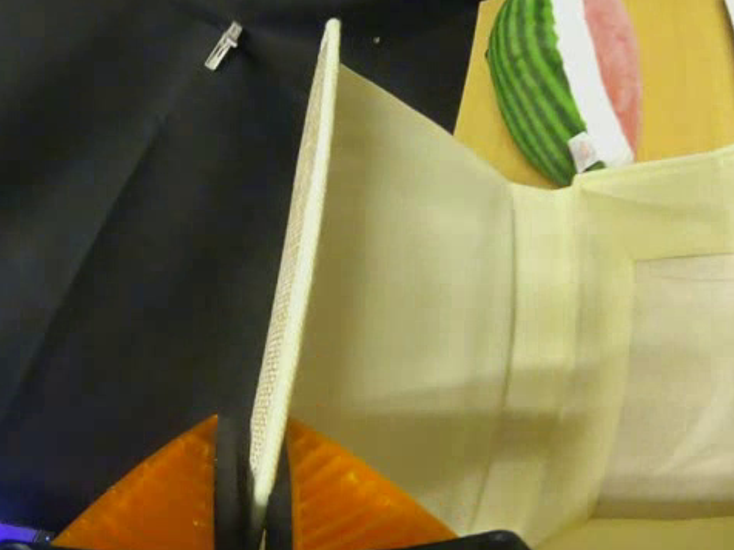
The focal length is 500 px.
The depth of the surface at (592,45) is 40.8 cm.
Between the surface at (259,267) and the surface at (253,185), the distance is 18.5 cm.
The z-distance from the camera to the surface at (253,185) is 95.6 cm.
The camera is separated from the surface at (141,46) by 76.8 cm.
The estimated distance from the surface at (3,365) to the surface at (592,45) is 94.9 cm.
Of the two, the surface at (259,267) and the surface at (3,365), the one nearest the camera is the surface at (3,365).
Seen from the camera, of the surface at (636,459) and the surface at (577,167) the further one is the surface at (577,167).
